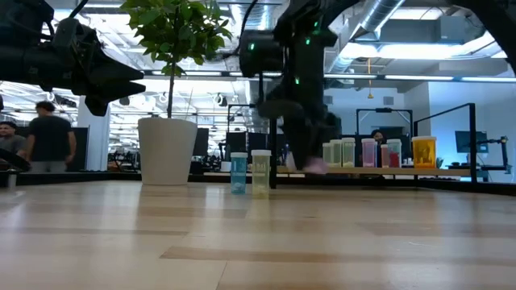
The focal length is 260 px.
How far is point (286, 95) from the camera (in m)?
0.41
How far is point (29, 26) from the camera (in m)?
0.39
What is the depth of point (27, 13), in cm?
38.8
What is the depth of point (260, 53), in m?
0.40
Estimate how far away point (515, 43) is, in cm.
38.1
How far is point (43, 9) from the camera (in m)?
0.41
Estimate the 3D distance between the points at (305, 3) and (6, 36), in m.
0.45
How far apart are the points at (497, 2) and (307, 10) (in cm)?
27.3
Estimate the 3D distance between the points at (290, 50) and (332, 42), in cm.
6.8
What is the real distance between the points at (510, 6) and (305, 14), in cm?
29.0
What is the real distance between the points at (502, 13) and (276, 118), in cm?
36.3
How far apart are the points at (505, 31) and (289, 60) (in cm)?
31.7
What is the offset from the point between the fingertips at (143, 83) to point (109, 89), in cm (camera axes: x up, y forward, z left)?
-1.1, 0.1, 5.8
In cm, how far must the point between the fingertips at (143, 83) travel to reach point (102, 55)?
6.8
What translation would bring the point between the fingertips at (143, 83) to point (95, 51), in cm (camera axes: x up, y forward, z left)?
3.5, -5.6, 4.6
